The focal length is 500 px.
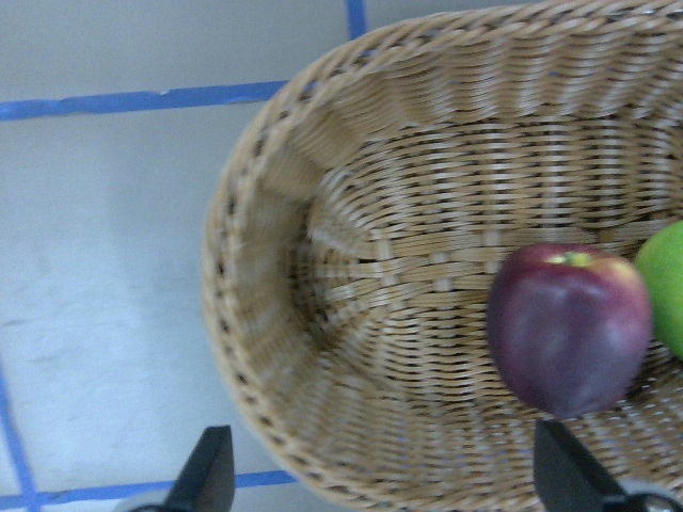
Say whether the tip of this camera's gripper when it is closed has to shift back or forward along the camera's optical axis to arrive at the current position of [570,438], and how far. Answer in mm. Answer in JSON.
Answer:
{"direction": "back", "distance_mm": 29}

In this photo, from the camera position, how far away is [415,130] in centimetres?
27.0

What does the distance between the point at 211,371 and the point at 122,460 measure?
84 millimetres

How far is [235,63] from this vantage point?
10.42 inches

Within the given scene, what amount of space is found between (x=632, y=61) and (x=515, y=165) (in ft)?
0.238

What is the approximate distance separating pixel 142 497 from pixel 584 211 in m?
0.325

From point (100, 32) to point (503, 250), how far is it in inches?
9.73

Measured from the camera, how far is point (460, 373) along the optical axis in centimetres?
29.6

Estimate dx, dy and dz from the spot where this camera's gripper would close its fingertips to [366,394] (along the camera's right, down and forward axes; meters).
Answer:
(0.002, 0.023, 0.131)

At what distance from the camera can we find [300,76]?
0.686 feet

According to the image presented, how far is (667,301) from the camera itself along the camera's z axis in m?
0.256

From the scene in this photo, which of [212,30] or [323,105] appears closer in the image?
[323,105]

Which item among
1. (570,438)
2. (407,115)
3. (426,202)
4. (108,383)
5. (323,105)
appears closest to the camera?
(570,438)

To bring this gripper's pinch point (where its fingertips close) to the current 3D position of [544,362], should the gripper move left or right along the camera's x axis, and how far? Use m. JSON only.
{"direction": "right", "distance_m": 0.085}

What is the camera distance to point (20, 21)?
255 mm

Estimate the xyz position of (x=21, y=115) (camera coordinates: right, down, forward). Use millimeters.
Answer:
(-173, -75, 265)

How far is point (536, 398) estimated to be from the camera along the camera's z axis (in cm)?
24.7

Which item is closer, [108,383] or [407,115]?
[407,115]

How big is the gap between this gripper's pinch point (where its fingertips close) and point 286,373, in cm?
10.5

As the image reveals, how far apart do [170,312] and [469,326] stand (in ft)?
0.577

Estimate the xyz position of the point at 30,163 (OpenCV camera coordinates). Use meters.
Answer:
(-0.171, -0.050, 0.270)

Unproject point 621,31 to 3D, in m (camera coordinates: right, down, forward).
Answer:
(0.122, -0.099, 0.216)

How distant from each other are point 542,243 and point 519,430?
4.35 inches

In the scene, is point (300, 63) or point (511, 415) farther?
point (511, 415)

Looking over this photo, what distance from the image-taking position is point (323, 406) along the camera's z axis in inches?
10.56

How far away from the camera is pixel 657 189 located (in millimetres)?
285

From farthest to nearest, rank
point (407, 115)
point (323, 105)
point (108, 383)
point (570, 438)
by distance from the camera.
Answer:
1. point (108, 383)
2. point (407, 115)
3. point (323, 105)
4. point (570, 438)
